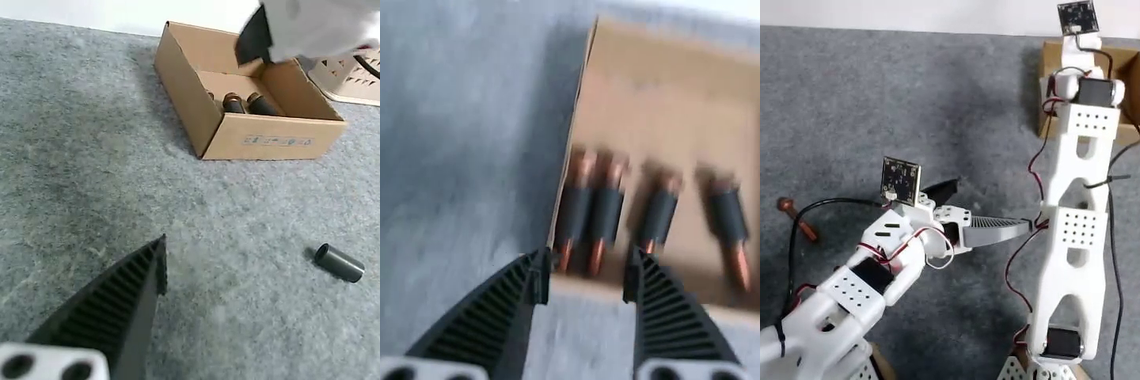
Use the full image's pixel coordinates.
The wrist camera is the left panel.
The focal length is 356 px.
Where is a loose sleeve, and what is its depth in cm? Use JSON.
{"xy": [339, 264], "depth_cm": 27.9}
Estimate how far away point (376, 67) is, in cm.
48.4
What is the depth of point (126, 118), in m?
0.324
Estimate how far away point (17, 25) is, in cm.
35.5
